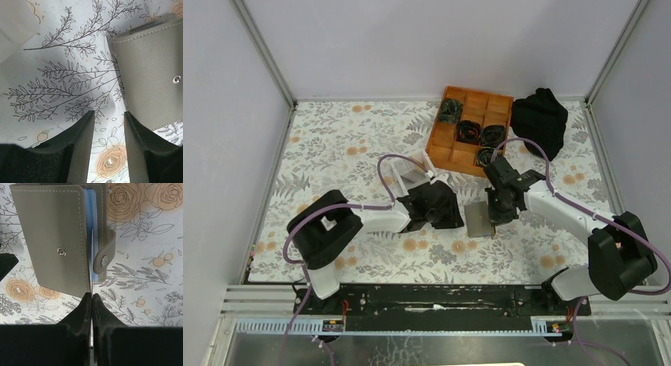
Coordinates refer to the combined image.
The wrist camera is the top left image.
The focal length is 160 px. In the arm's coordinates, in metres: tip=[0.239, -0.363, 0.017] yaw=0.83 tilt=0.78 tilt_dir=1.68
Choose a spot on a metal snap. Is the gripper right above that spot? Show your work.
Metal snap: pixel (177, 79)
Where the gripper would land: (103, 110)
Error right in the picture ~ 0.059 m
Error up in the picture ~ 0.028 m
Picture right, in the arm's axes = (cos(yaw), sin(yaw)) = (cos(0.83), sin(0.83)) = (0.675, 0.738)
Picture up, in the arm's axes = (-sin(yaw), cos(yaw)) = (-0.738, 0.675)
Move = error right * picture right + error up * picture up = 0.059 * (0.675, 0.738) + 0.028 * (-0.738, 0.675) = (0.019, 0.062) m
Goal = tip + move = (0.239, -0.363) + (0.019, 0.062) = (0.258, -0.301) m
Distance to move = sqrt(0.019**2 + 0.062**2) = 0.065 m
Lined up (within 0.02 m)? 0.065 >= 0.02, so no
